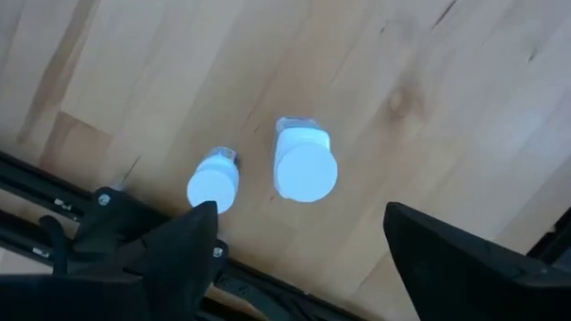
If the gripper pulled the smaller white bottle @ column 213, row 183 sideways toward itself, which way would the smaller white bottle @ column 213, row 183 slide, right or left, from the camera's view? -> Right
In a mirrored, selfie-style preview of this shot, which way from the smaller white bottle @ column 213, row 183 is the larger white bottle @ column 304, row 169: right or left? -> Left
